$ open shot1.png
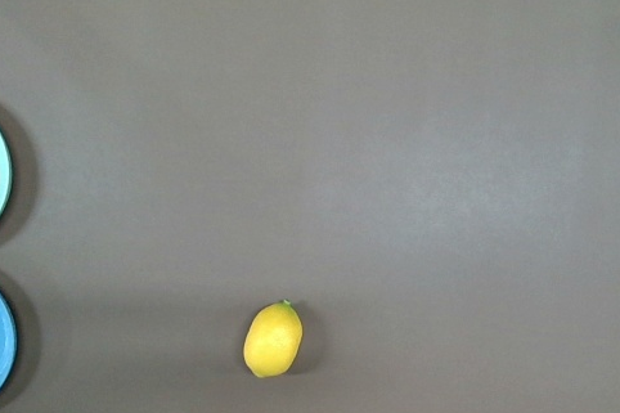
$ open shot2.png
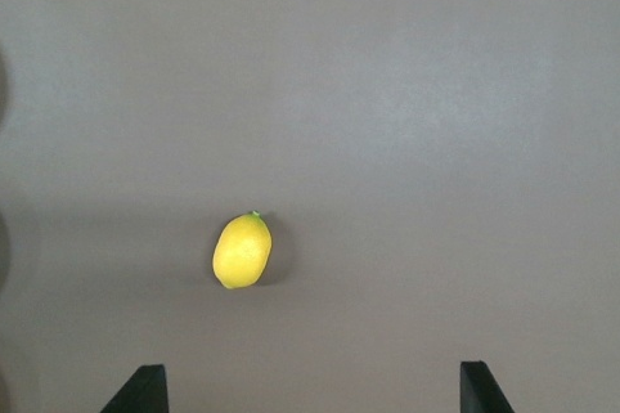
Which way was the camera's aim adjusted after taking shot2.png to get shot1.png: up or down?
up
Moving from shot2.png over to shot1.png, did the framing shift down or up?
up
